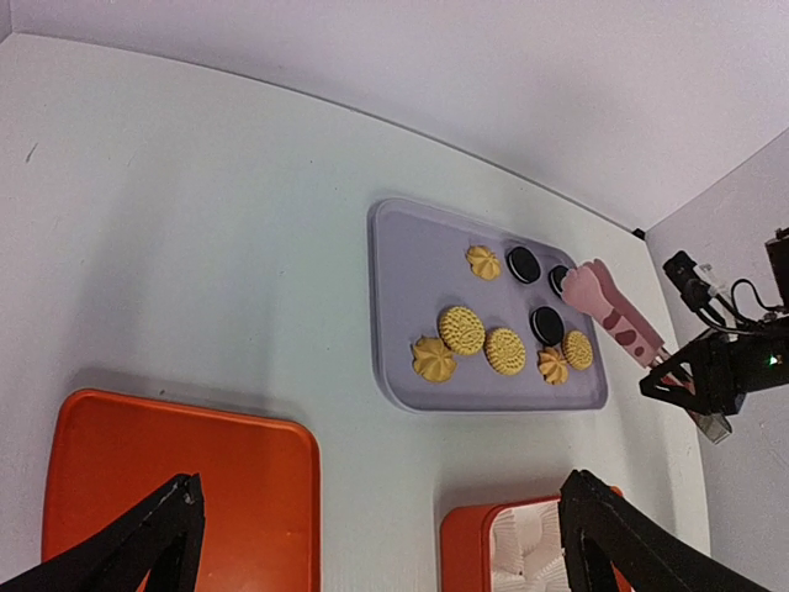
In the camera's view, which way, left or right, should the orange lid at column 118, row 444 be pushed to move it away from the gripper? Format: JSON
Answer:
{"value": "left"}
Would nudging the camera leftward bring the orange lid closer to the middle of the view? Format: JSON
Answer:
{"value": "yes"}
